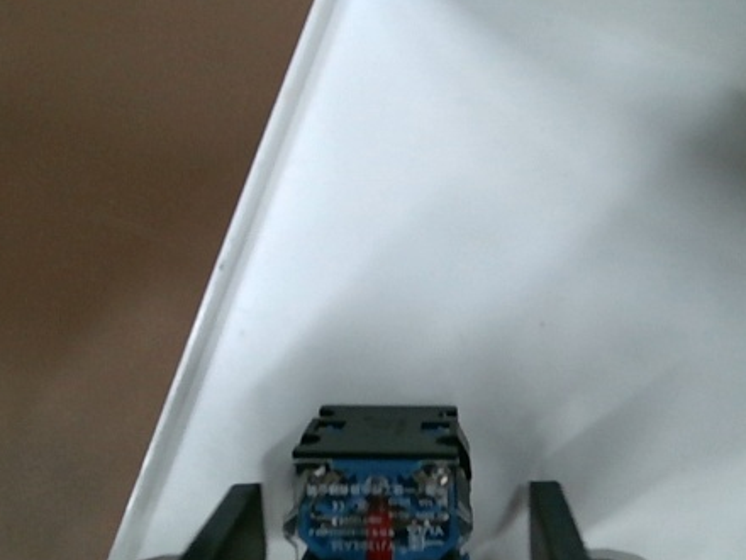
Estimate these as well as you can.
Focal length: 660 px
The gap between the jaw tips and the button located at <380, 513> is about 0.04 meters.
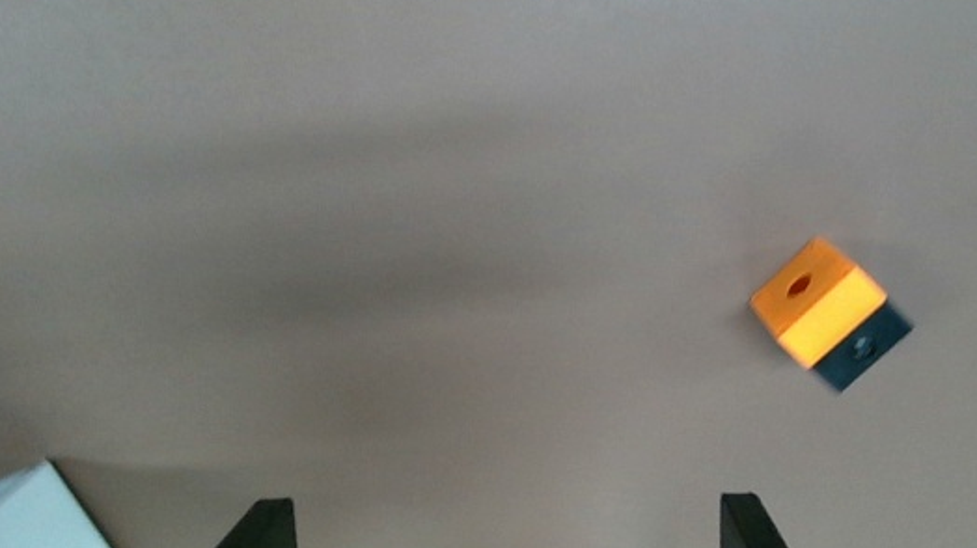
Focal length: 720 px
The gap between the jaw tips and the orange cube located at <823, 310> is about 0.37 meters.
